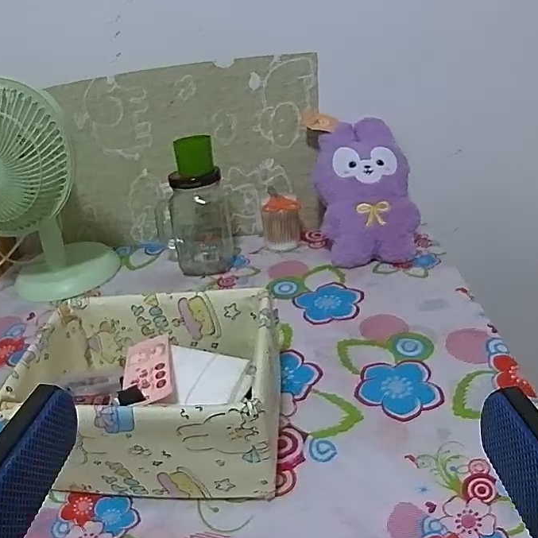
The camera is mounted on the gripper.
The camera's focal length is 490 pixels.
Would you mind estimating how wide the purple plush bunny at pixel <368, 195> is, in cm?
12.5 centimetres
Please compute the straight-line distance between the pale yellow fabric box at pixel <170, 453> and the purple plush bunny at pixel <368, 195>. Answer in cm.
44.9 centimetres
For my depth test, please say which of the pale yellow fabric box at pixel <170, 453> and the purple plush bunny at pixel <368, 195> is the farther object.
the purple plush bunny
